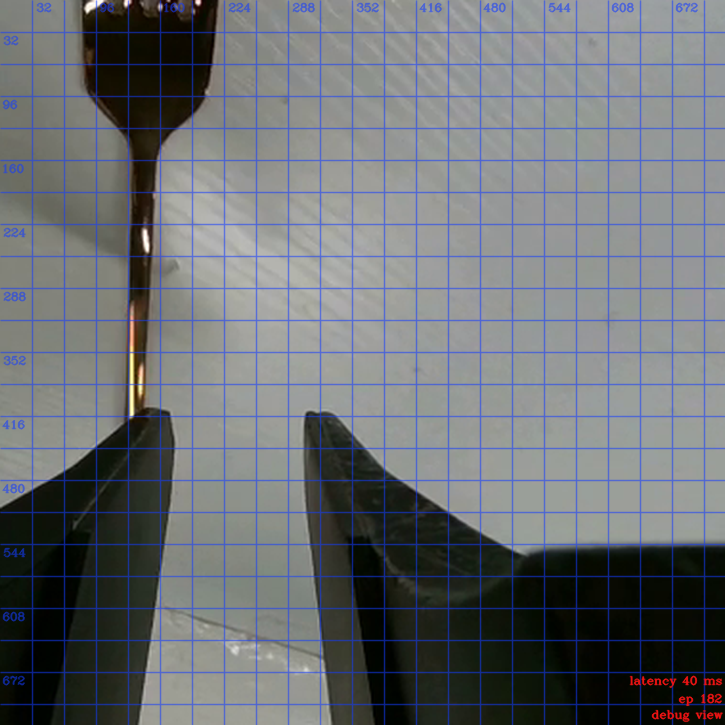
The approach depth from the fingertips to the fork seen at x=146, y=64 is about 0.04 metres.
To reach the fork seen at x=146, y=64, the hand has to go left.
